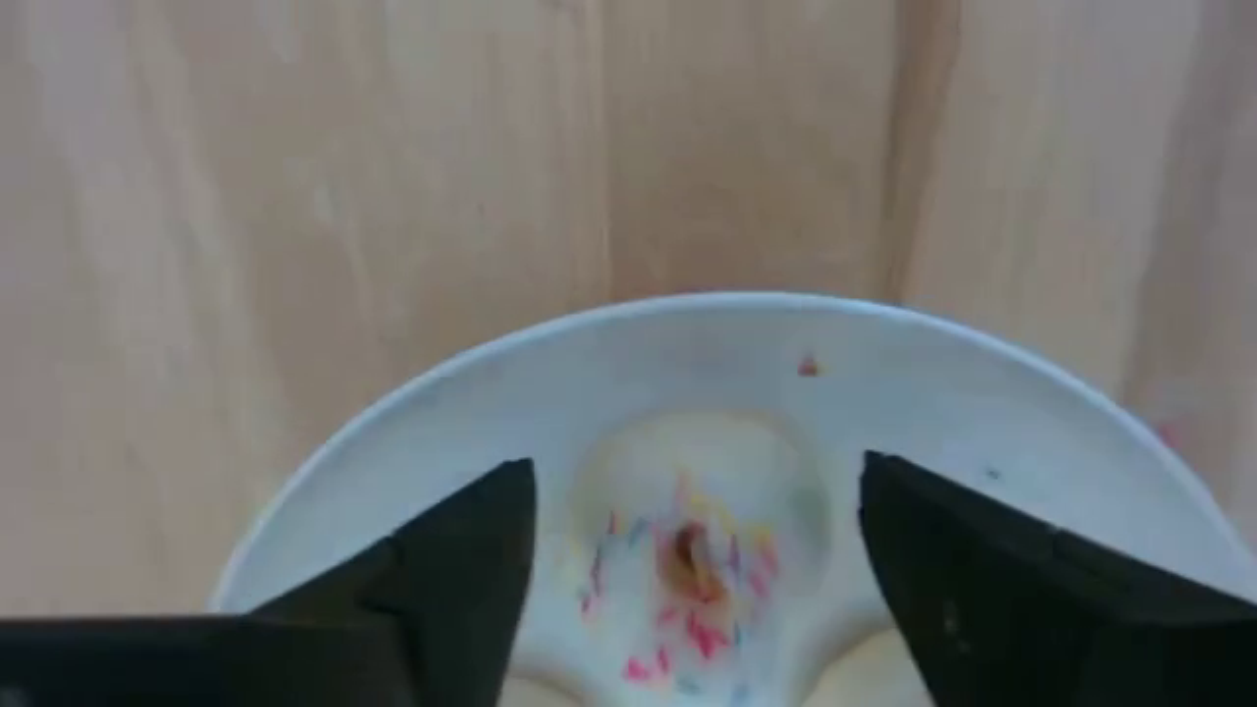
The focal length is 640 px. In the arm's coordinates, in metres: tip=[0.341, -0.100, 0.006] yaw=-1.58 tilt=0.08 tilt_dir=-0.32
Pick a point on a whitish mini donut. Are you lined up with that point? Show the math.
Whitish mini donut: at (686, 570)
Going straight down, the gripper lands at: (688, 453)
Gap right in the picture ≈ 0.000 m
Gap up in the picture ≈ -0.026 m
Picture right, in the arm's axes = (cos(yaw), sin(yaw)) = (cos(-1.58), sin(-1.58)) = (-0.009, -1.000)
Picture up, in the arm's axes = (-sin(yaw), cos(yaw)) = (1.000, -0.009)
Move = gap right × picture right + gap up × picture up = 0.000 × (-0.009, -1.000) + (-0.026) × (1.000, -0.009) = (-0.026, 0.000) m
Target = tip + move = (0.341, -0.100) + (-0.026, 0.000) = (0.315, -0.100) m
Length of the move = √((-0.026)² + 0.000²) = 0.026 m
Lined up (within 0.02 m)? 0.026 ≥ 0.02, so no
